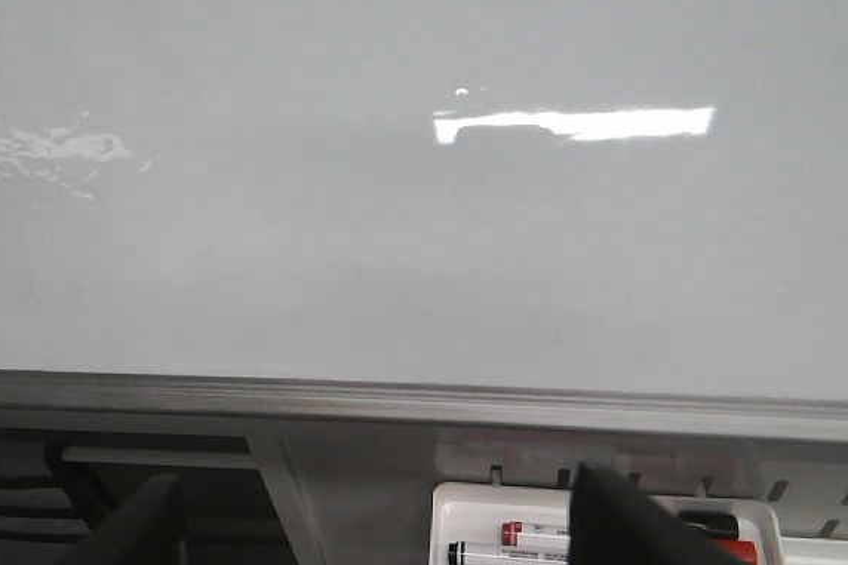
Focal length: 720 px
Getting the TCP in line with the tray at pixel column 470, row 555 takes 5.8 cm right and 21.2 cm down.
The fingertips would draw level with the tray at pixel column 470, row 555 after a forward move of 26.0 cm.
